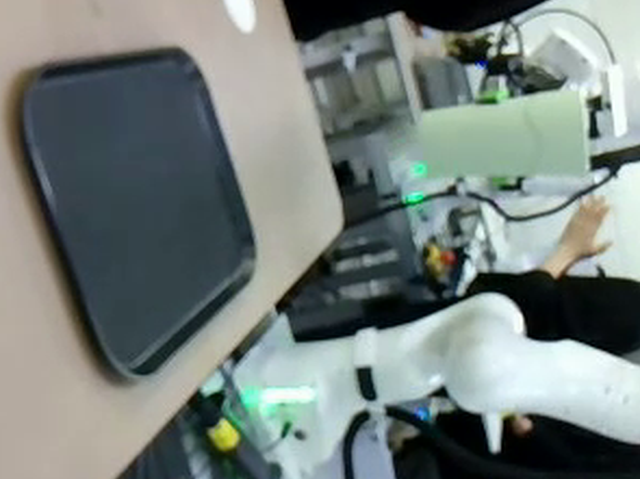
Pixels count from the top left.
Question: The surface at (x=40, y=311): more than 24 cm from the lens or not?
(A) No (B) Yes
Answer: (B) Yes

